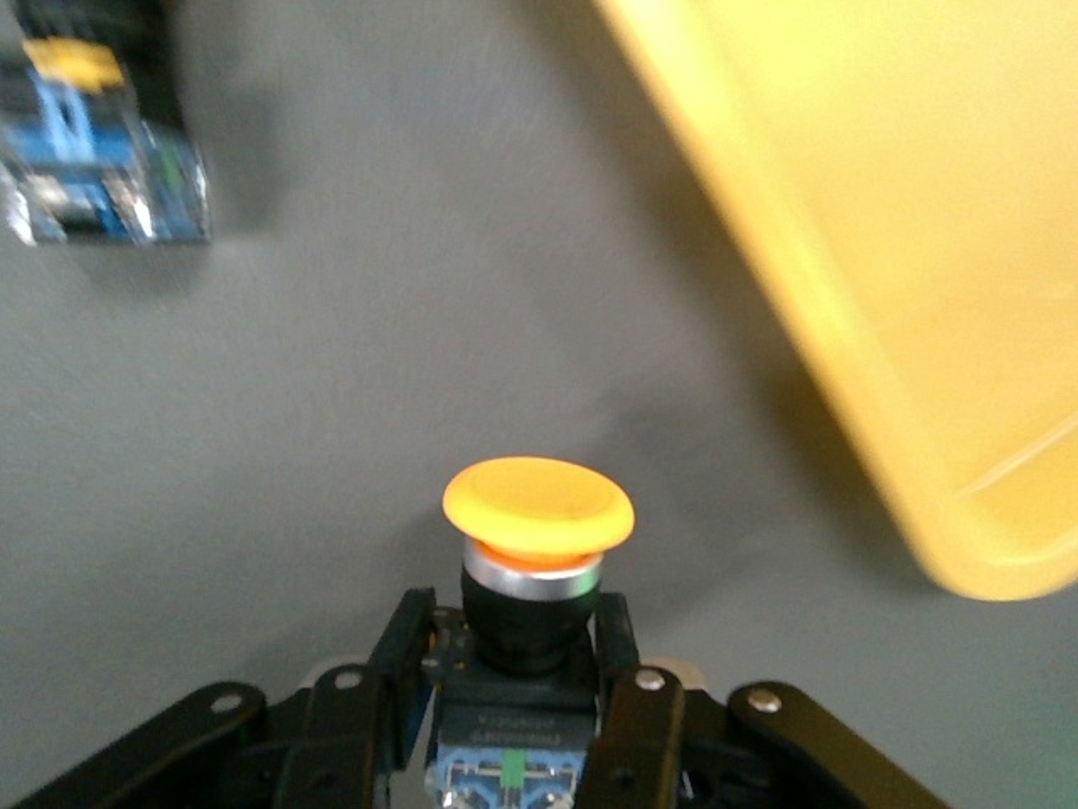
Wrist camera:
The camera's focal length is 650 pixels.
The yellow tray at (881, 147) doesn't move. Which direction in the frame, up or down, does the yellow button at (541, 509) have to travel to reach it?
Up
Is the 7.8 centimetres finger gap too small to fit the yellow button? Return a boolean.
False
To place the yellow tray at (881, 147) at the yellow button, which direction across the image would it travel, left or right?
Left
would the yellow tray at (881, 147) travel farther from the camera or closer to it on its way to the yellow button?
Closer
